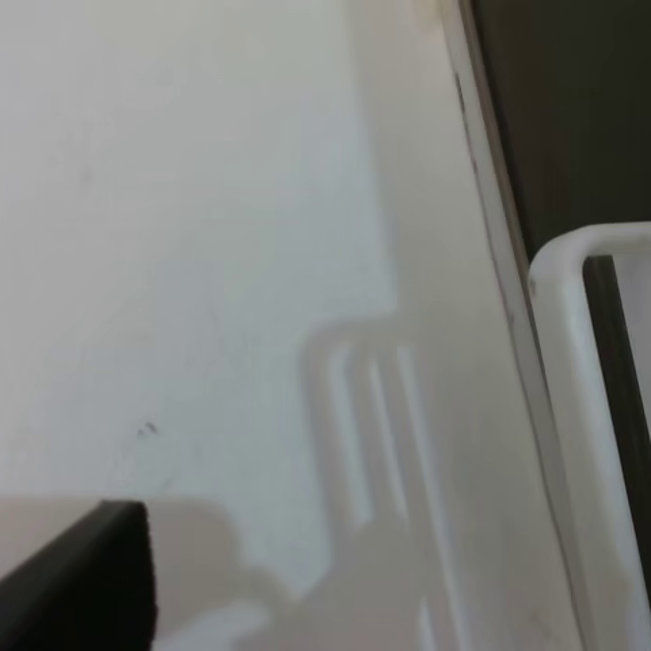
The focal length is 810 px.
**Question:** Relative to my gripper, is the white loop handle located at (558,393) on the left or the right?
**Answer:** Right.

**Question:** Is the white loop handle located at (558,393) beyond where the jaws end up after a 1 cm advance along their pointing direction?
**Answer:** Yes.

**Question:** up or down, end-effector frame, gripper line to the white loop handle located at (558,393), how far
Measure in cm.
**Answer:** Up: 1.2 cm.

